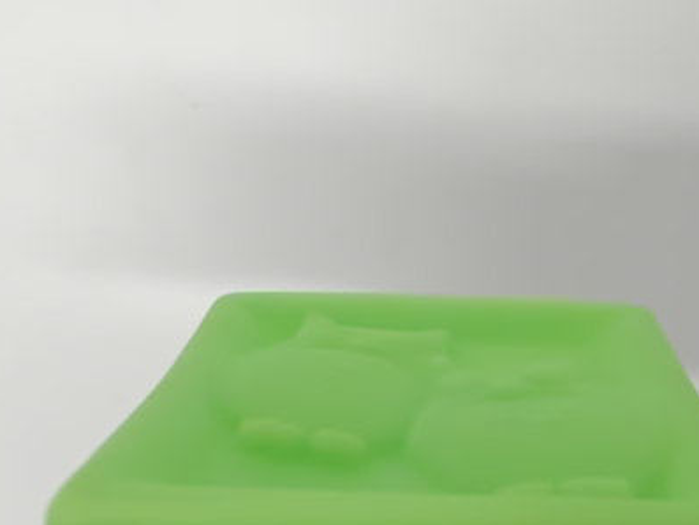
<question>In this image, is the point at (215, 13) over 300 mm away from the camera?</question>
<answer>No</answer>
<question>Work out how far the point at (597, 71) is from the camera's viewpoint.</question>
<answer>199 mm</answer>
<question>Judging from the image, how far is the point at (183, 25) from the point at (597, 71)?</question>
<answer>93 mm</answer>
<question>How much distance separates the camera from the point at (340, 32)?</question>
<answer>203 mm</answer>
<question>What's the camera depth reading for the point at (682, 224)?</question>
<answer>204 mm</answer>
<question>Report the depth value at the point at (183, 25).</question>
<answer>207 mm</answer>
